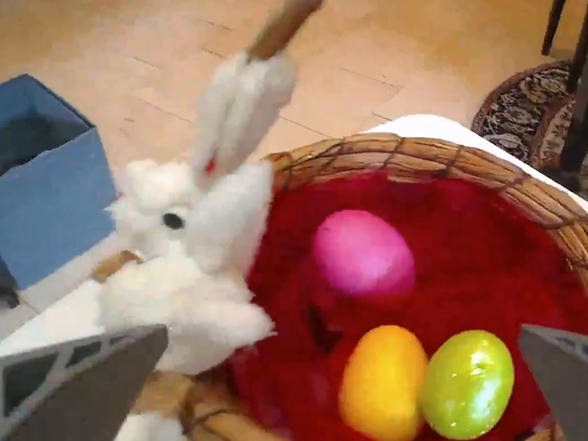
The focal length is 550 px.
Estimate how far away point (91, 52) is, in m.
2.162
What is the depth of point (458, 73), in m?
2.151
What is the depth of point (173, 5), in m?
2.489
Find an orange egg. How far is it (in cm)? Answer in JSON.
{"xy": [382, 386], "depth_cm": 22.4}
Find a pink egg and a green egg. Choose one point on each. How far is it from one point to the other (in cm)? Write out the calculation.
Pink egg: pixel (363, 264), depth ≈ 25.6 cm
Green egg: pixel (467, 383), depth ≈ 20.5 cm
Difference across the image ≈ 5.4 cm
Depth difference = 25.6 - 20.5 = 5.1 cm
Total distance = sqrt(difference across the image^2 + depth difference^2) = sqrt(5.4^2 + 5.1^2) = 7.4 cm
